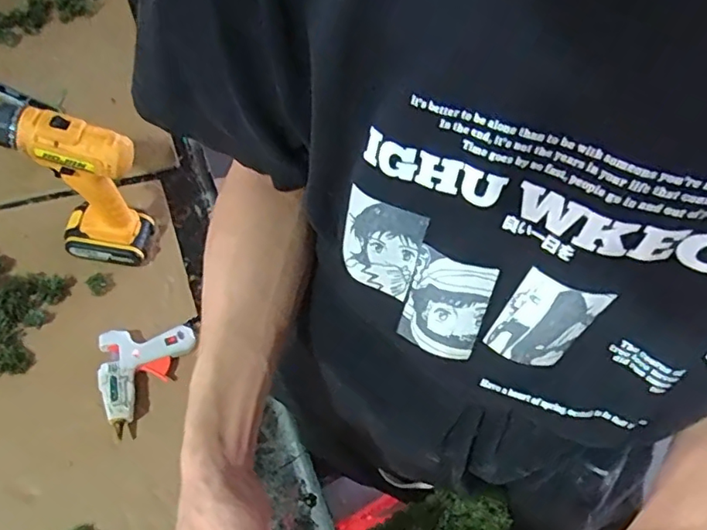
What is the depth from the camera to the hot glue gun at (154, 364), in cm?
68.1
